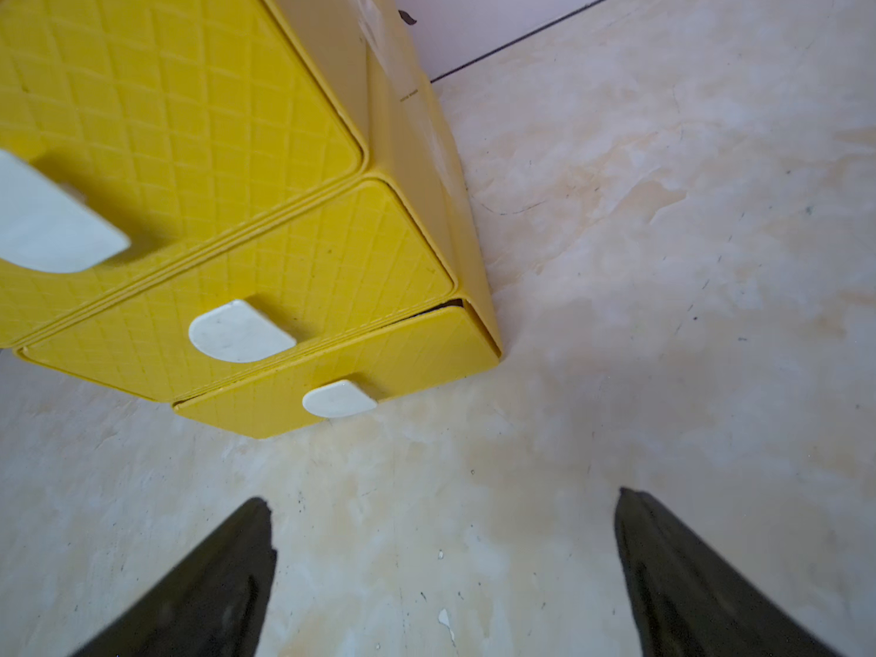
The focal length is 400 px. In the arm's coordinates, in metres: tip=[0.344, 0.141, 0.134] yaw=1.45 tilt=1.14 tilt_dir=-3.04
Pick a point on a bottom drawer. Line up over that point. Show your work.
Bottom drawer: pixel (354, 355)
Going straight down, the gripper lands at: (556, 558)
Gap right in the image ≈ -0.078 m
Gap up in the image ≈ 0.081 m
Image right, in the arm's axes = (cos(yaw), sin(yaw)) = (cos(1.45), sin(1.45)) = (0.121, 0.993)
Image up, in the arm's axes = (-sin(yaw), cos(yaw)) = (-0.993, 0.121)
Move = gap right × image right + gap up × image up = -0.078 × (0.121, 0.993) + 0.081 × (-0.993, 0.121) = (-0.090, -0.068) m
Target = tip + move = (0.344, 0.141) + (-0.090, -0.068) = (0.254, 0.073) m
Distance to move = √((-0.090)² + (-0.068)²) = 0.113 m
Lined up before the move (within 0.02 m)? 0.113 ≥ 0.02, so no
